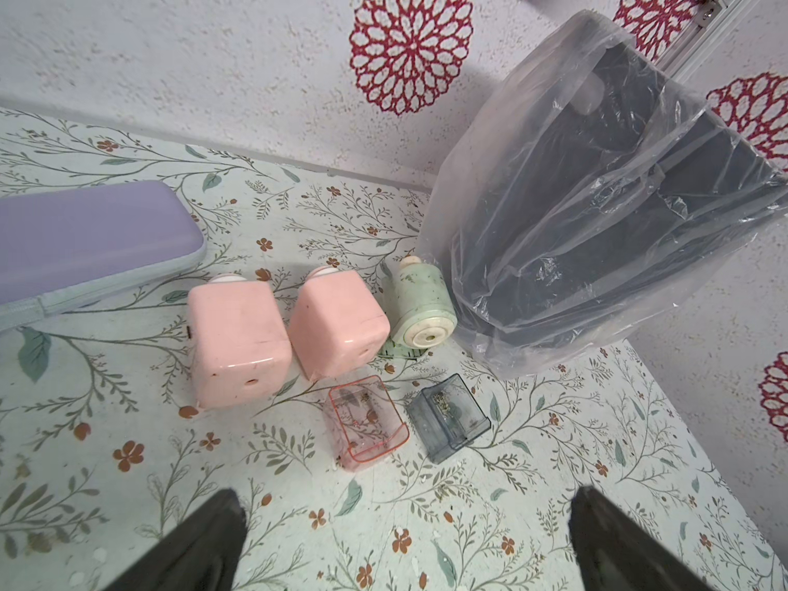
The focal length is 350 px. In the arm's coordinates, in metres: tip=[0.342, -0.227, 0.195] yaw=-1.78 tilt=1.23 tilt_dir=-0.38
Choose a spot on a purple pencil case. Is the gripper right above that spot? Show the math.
Purple pencil case: at (37, 253)
Going straight down, the gripper lands at: (286, 579)
Gap right in the image ≈ -0.199 m
Gap up in the image ≈ 0.145 m
Image right, in the arm's axes = (cos(yaw), sin(yaw)) = (cos(-1.78), sin(-1.78)) = (-0.208, -0.978)
Image up, in the arm's axes = (-sin(yaw), cos(yaw)) = (0.978, -0.208)
Move = gap right × image right + gap up × image up = -0.199 × (-0.208, -0.978) + 0.145 × (0.978, -0.208) = (0.183, 0.164) m
Target = tip + move = (0.342, -0.227) + (0.183, 0.164) = (0.525, -0.063) m
Distance to move = √(0.183² + 0.164²) = 0.246 m
Lined up (within 0.02 m)? 0.246 ≥ 0.02, so no
